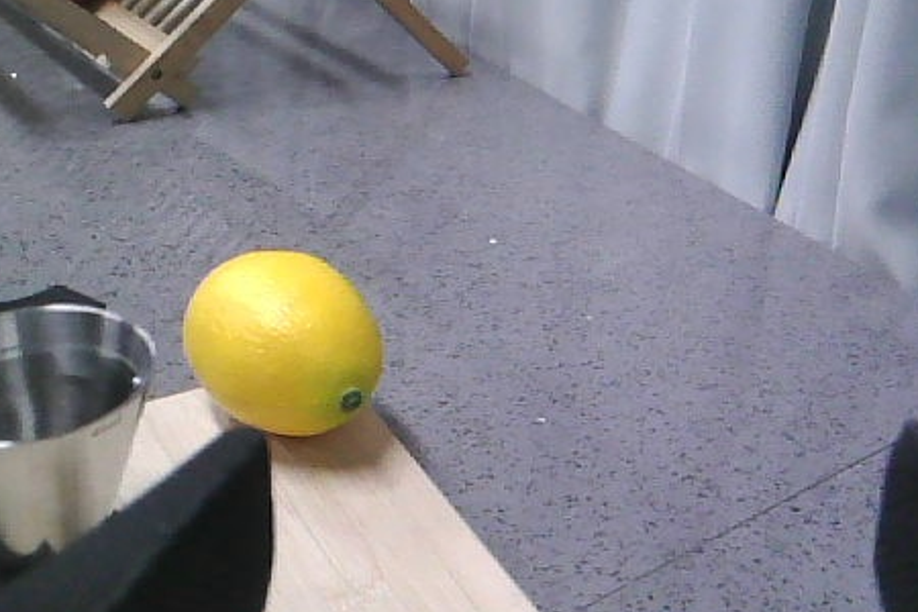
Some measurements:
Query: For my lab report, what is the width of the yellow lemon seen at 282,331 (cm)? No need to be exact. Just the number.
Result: 7
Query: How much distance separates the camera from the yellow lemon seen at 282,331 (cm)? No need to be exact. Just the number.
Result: 36
